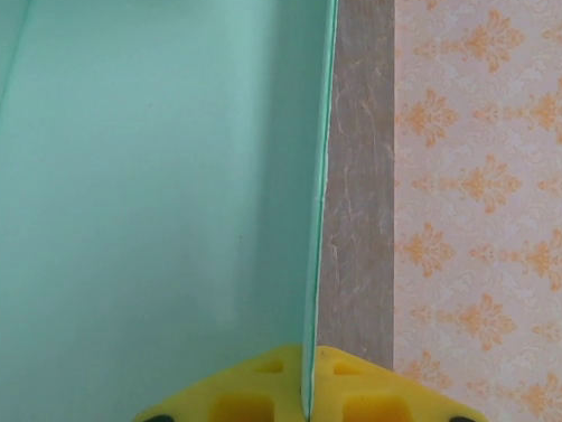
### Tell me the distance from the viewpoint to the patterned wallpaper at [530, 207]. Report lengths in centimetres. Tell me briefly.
The range from the camera to the patterned wallpaper at [530, 207] is 41.2 centimetres.

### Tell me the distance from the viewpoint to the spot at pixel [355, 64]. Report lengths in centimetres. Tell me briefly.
The range from the camera to the spot at pixel [355, 64] is 37.2 centimetres.

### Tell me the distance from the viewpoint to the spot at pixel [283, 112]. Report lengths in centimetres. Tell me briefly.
The range from the camera to the spot at pixel [283, 112] is 13.3 centimetres.

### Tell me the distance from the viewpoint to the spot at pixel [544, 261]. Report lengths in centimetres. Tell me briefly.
The range from the camera to the spot at pixel [544, 261] is 40.9 centimetres.

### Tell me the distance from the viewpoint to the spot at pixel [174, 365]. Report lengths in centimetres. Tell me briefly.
The range from the camera to the spot at pixel [174, 365] is 11.9 centimetres.

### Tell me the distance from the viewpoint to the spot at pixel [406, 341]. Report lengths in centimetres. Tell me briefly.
The range from the camera to the spot at pixel [406, 341] is 48.9 centimetres.

